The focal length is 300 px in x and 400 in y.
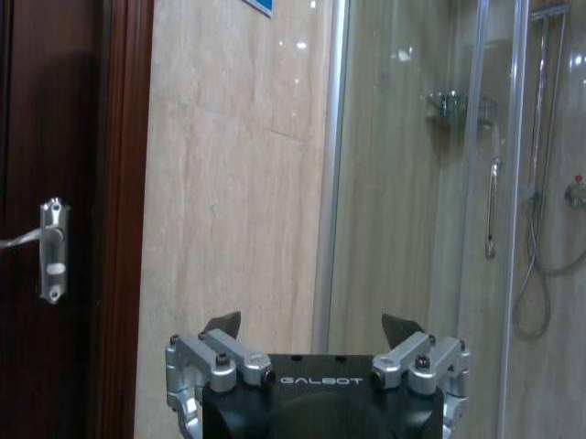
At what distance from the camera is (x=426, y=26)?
2.331ft

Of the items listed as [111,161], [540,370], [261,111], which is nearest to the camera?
[111,161]

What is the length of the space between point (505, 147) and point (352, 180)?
0.36 metres

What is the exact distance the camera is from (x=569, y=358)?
1086 mm

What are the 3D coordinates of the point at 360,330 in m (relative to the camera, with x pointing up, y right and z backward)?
(-0.209, 0.167, -0.778)

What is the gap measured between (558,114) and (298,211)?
1064mm

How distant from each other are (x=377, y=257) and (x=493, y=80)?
1.233 feet

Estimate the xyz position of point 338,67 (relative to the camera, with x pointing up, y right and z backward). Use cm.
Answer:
(33.9, 12.2, -86.7)

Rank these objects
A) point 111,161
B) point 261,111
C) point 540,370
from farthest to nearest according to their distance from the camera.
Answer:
point 540,370, point 261,111, point 111,161

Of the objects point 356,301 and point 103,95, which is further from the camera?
point 356,301

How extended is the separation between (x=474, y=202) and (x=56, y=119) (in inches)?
31.63

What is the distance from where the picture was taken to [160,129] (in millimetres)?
570

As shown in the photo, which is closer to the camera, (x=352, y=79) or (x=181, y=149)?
(x=181, y=149)

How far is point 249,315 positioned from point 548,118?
4.101 feet

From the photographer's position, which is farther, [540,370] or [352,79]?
[540,370]

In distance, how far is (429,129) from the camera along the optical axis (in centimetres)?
68.9

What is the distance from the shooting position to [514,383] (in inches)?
45.61

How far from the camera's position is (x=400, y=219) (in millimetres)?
723

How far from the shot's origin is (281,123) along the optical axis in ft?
2.50

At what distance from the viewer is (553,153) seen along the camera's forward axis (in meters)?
1.13

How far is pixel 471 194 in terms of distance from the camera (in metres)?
0.61

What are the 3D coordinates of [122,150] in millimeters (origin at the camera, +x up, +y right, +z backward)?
(94, -299, -515)

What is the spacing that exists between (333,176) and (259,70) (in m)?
0.30
